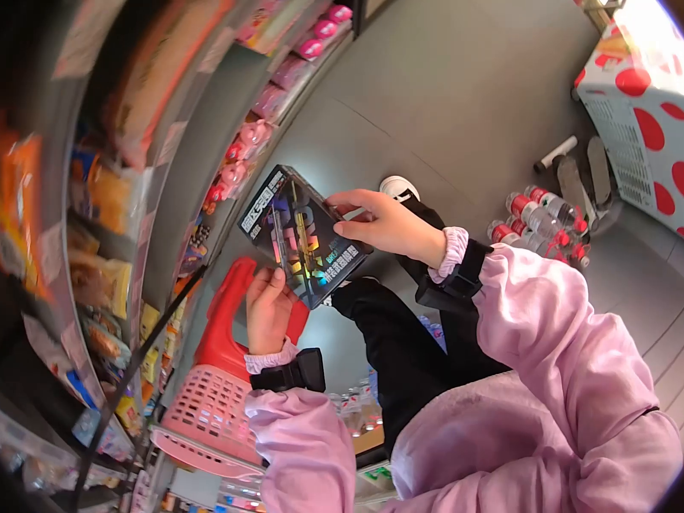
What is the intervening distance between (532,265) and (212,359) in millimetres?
755

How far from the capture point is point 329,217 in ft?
1.02

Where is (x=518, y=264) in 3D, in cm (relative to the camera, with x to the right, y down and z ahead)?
(17.2, 0.9, 21.4)

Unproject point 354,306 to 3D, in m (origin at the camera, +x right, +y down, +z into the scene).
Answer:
(0.041, 0.165, 0.852)

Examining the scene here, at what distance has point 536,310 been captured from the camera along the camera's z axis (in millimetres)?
189

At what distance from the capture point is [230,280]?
88.4 cm

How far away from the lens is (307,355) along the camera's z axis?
33.8 cm

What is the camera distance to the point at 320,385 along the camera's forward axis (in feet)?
1.09

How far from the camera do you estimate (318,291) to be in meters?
0.33

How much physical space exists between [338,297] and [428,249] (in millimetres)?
714

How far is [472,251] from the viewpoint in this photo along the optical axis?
233mm

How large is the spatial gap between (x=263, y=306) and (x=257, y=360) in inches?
2.86

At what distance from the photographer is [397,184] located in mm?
765

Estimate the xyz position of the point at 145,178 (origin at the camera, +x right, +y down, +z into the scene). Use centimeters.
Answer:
(-23.6, -9.2, 24.1)

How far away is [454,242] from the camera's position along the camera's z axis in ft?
0.77
